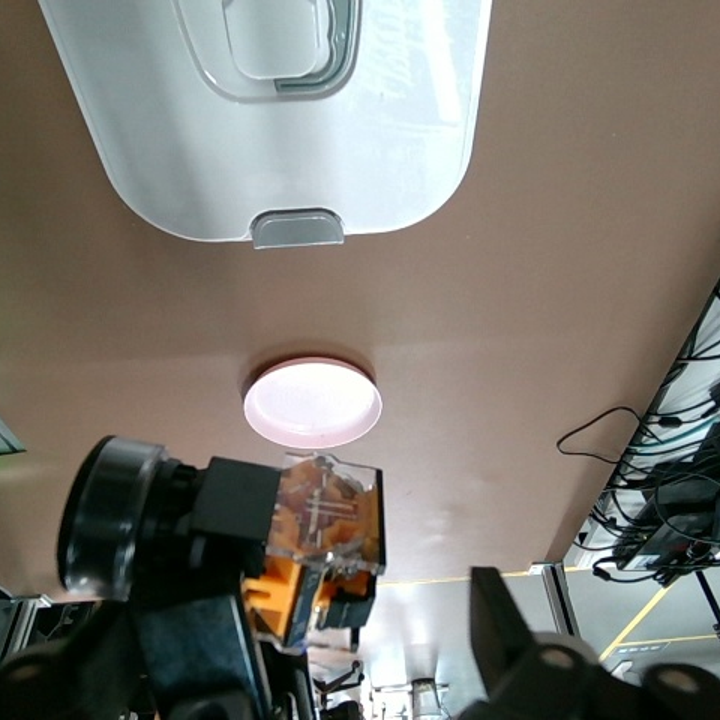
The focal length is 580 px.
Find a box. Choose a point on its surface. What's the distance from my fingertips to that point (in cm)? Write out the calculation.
Where the fingertips would meet: at (315, 586), depth ≈ 16.4 cm
Box: at (266, 113), depth ≈ 34.2 cm
Forward = object depth - fingertip depth = 34.2 - 16.4 = 17.8 cm
Right of the fingertips ≈ -4.0 cm
Down from the fingertips ≈ -21.2 cm
Distance = √(forward² + right² + down²) = √(17.8² + (-4.0)² + (-21.2)²) = 28.0 cm
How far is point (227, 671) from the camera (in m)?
0.147
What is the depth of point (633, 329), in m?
0.730
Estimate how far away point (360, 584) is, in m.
0.190
